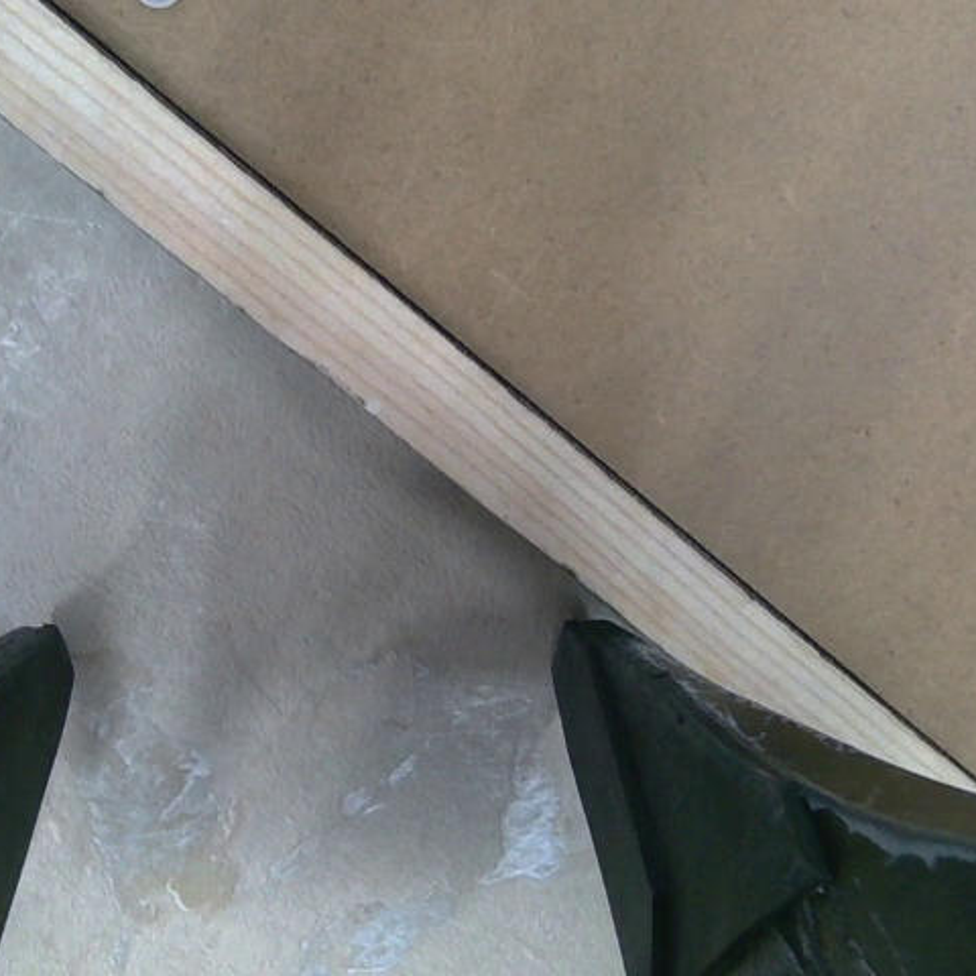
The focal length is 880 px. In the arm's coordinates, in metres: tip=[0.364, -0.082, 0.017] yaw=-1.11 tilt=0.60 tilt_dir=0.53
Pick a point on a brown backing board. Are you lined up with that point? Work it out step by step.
Brown backing board: pixel (806, 232)
Where the gripper would land if lowered vertically: (316, 637)
Gap right in the image ~ 0.074 m
Gap up in the image ~ 0.067 m
Image right, in the arm's axes = (cos(yaw), sin(yaw)) = (cos(-1.11), sin(-1.11)) = (0.445, -0.896)
Image up, in the arm's axes = (-sin(yaw), cos(yaw)) = (0.896, 0.445)
Move = gap right * image right + gap up * image up = 0.074 * (0.445, -0.896) + 0.067 * (0.896, 0.445) = (0.093, -0.036) m
Goal = tip + move = (0.364, -0.082) + (0.093, -0.036) = (0.457, -0.118) m
Length of the move = sqrt(0.093**2 + (-0.036)**2) = 0.100 m
Lined up (within 0.02 m)? 0.100 >= 0.02, so no
